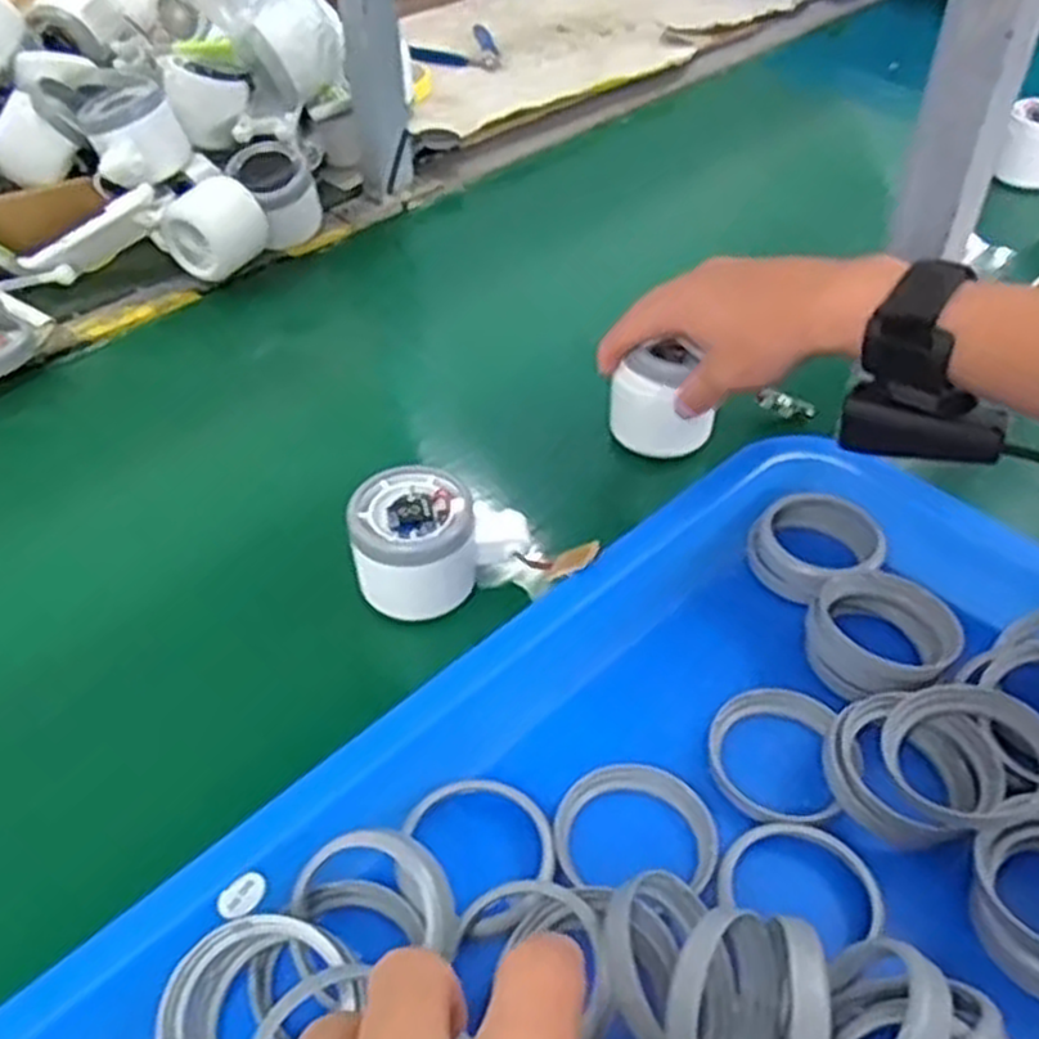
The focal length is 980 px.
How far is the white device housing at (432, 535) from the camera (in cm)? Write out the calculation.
Edges: (348, 541), (519, 541)
Physical size: about 8.3 cm
Size in pixels = 519 - 348 = 171 px
Depth = focal length * physical size / size in pixels = 980 * 8.3 / 171 = 47.6 cm
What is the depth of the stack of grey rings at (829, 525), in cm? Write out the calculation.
Edges: (746, 548), (886, 548)
Physical size: about 6.7 cm
Size in pixels = 886 - 746 = 140 px
Depth = focal length * physical size / size in pixels = 980 * 6.7 / 140 = 46.9 cm
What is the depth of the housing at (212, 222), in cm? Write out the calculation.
Edges: (173, 259), (254, 196)
Physical size: about 7.2 cm
Size in pixels = sqrt((254 - 173)^2 + (259 - 196)^2) = 103 px
Depth = focal length * physical size / size in pixels = 980 * 7.2 / 103 = 68.5 cm
